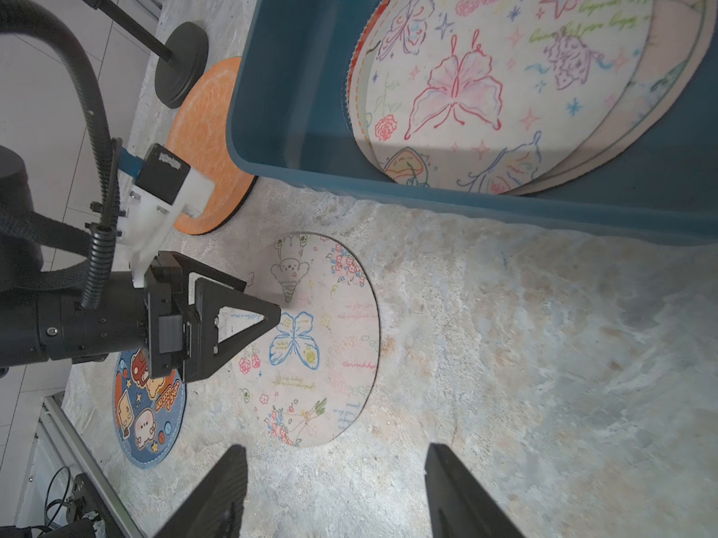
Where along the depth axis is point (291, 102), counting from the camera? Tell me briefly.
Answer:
Somewhere near 0.309 meters.
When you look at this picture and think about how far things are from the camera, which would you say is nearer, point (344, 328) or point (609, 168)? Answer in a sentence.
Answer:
Point (609, 168) is in front.
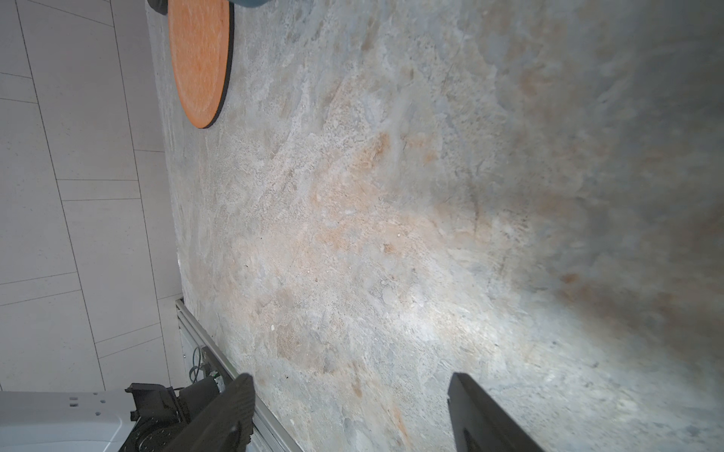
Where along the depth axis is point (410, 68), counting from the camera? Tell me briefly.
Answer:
Somewhere near 0.144 meters.
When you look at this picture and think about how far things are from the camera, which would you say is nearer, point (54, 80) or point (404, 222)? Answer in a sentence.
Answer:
Point (404, 222) is in front.
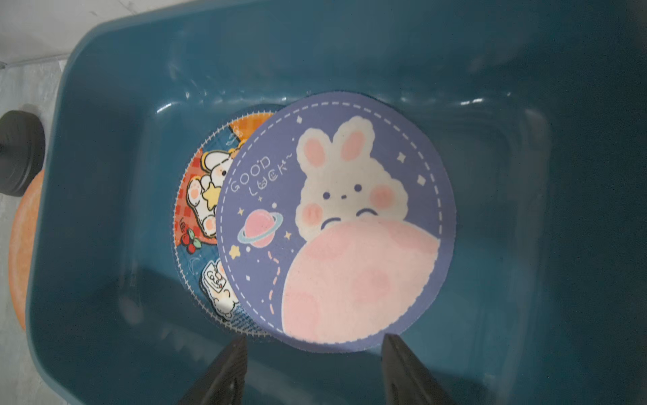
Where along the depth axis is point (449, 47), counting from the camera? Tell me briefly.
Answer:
Somewhere near 0.115 meters.
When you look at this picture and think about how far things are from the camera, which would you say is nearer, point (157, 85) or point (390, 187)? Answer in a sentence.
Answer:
Point (390, 187) is in front.
